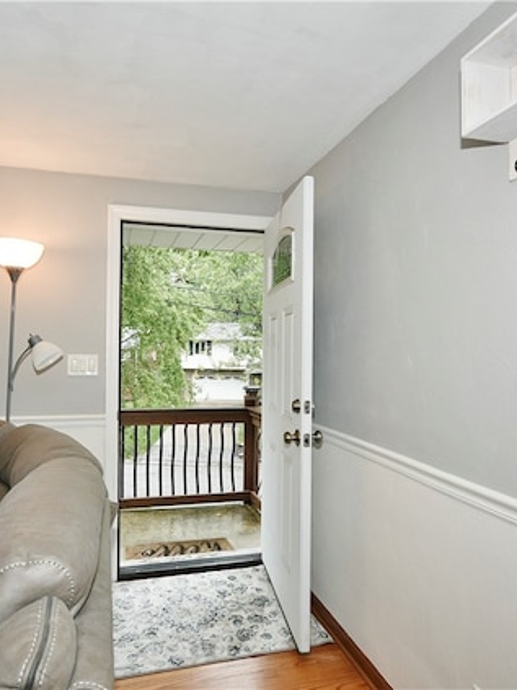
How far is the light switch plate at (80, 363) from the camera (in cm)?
284.4
